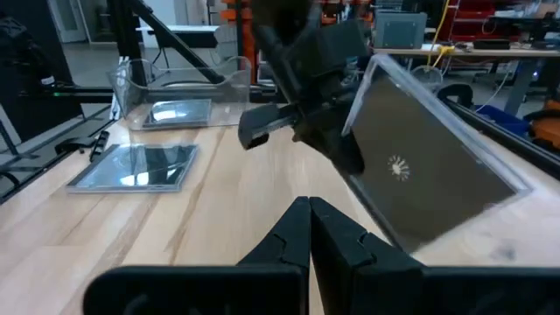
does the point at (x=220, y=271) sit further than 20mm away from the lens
Yes.
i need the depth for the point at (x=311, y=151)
468mm.
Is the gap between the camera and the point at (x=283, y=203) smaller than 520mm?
Yes.
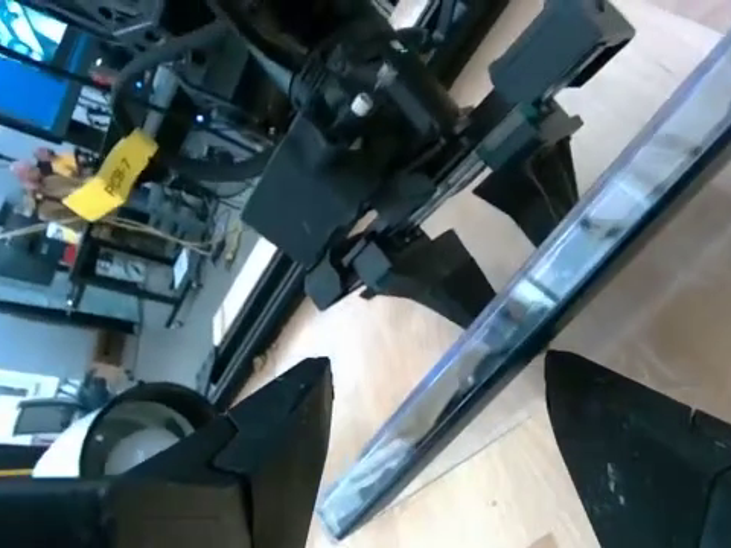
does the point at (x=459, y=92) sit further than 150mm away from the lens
Yes.
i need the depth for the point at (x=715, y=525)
56mm.
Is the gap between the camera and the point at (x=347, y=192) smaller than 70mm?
No.
